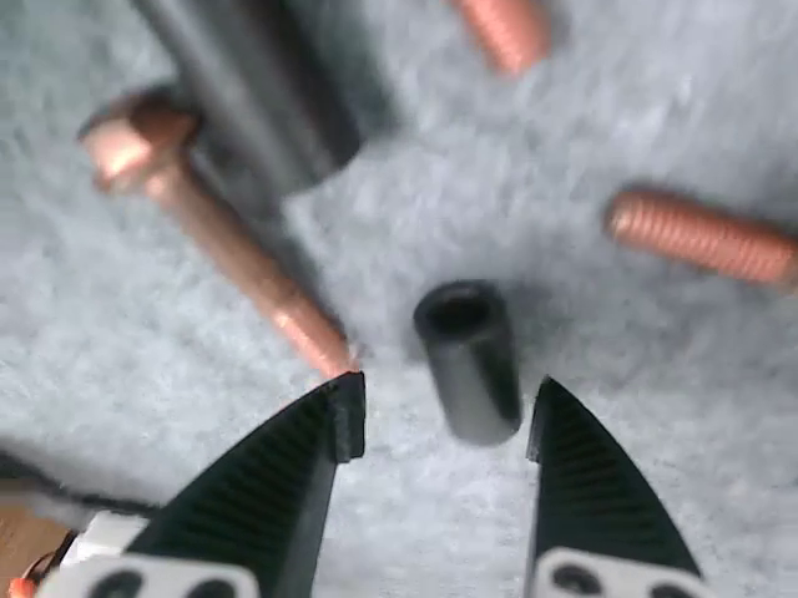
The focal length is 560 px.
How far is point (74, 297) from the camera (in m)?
0.138
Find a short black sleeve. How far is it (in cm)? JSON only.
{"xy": [468, 355], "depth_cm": 10.3}
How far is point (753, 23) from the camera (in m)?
0.074
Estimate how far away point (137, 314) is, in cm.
13.9
